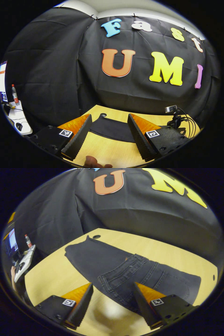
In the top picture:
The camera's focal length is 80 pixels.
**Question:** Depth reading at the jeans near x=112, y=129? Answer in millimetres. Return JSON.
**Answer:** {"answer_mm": 367}

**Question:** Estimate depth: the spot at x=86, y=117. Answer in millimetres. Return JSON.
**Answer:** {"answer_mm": 118}

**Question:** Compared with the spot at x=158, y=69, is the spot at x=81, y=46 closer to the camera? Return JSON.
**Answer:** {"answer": false}

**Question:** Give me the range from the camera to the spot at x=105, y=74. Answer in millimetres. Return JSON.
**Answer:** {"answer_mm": 654}

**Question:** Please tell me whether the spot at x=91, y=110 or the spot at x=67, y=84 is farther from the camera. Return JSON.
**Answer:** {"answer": "spot at x=67, y=84"}

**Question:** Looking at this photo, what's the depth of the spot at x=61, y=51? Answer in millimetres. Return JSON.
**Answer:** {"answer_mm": 554}

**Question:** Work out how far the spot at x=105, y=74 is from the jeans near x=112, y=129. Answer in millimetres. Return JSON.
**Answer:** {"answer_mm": 499}

